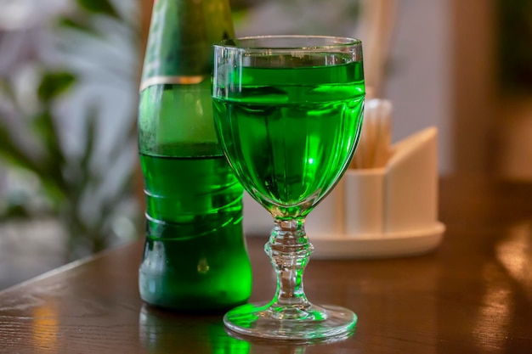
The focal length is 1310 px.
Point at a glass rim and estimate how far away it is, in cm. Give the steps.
Pixel: (311, 47)
Opposite edges: (214, 43), (360, 42)
Size in the image = sqrt((360 - 214)**2 + (43 - 42)**2) = 146 px
Actual size ~ 8.1 cm
Depth = focal length * actual size / size in the image = 1310 * 8.1 / 146 = 72.7 cm
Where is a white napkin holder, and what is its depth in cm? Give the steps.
Pixel: (373, 207)
Opposite edges: (249, 234), (436, 185)
Size in the image = sqrt((436 - 249)**2 + (234 - 185)**2) = 193 px
Actual size ~ 13.8 cm
Depth = focal length * actual size / size in the image = 1310 * 13.8 / 193 = 93.7 cm
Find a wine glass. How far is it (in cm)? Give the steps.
Pixel: (289, 158)
Opposite edges: (286, 36), (289, 339)
Size in the image = sqrt((289 - 286)**2 + (339 - 36)**2) = 303 px
Actual size ~ 16.3 cm
Depth = focal length * actual size / size in the image = 1310 * 16.3 / 303 = 70.5 cm
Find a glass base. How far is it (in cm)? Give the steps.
Pixel: (290, 321)
Opposite edges: (223, 321), (356, 321)
Size in the image = 356 - 223 = 133 px
Actual size ~ 7.4 cm
Depth = focal length * actual size / size in the image = 1310 * 7.4 / 133 = 72.9 cm
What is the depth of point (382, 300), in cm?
79.4
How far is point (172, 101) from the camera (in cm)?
76.9
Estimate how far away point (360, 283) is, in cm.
84.1
